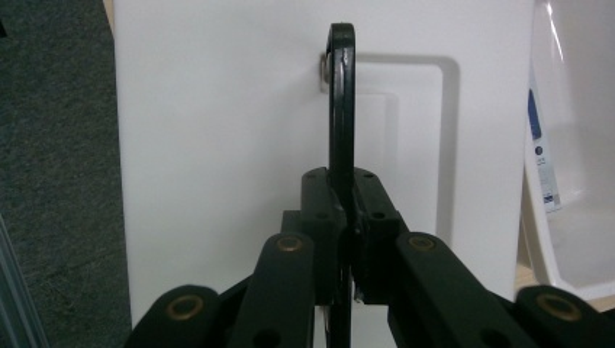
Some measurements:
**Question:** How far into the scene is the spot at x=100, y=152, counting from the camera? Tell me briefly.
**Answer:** In this image, the depth of the spot at x=100, y=152 is roughly 86.9 cm.

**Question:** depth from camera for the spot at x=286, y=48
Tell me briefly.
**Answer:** Relative to the camera, the spot at x=286, y=48 sits at a depth of 14.1 cm.

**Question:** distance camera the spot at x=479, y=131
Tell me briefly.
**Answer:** The distance from the camera to the spot at x=479, y=131 is 16.2 cm.

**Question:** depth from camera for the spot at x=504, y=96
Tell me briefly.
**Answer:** Looking through the camera, the spot at x=504, y=96 is about 16.0 cm away.

